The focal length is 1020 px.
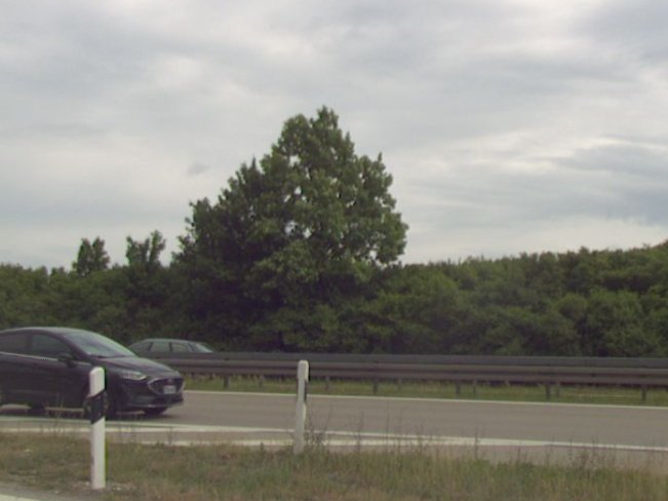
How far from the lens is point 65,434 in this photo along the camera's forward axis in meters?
14.3

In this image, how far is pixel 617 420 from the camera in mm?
17321

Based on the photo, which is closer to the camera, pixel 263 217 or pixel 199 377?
pixel 199 377

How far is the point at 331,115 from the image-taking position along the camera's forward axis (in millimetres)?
49041

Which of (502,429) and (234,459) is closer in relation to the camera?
(234,459)

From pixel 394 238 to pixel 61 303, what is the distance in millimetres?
17769

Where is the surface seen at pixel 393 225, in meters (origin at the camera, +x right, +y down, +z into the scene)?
(2.76, -1.10, 47.82)

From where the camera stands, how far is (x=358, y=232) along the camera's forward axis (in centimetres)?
5296

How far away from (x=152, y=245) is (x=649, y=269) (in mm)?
24677

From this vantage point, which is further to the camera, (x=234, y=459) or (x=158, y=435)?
(x=158, y=435)

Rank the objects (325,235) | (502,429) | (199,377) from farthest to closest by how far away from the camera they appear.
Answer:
(325,235) > (199,377) > (502,429)

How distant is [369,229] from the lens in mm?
47613

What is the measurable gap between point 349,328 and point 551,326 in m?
9.32

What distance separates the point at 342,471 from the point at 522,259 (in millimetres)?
37289

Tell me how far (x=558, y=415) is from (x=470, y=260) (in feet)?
91.8

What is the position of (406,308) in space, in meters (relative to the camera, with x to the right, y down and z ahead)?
(3.12, 2.43, 44.24)

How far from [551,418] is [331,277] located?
2996cm

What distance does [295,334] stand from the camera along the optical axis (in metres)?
47.0

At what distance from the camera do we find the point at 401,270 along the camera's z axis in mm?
49482

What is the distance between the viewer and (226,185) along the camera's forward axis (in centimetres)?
4768

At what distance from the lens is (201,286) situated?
47.5 meters

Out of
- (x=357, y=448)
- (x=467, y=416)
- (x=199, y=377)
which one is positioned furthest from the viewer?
(x=199, y=377)

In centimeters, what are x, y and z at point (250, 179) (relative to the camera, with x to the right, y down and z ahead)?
(-392, -324, 4814)
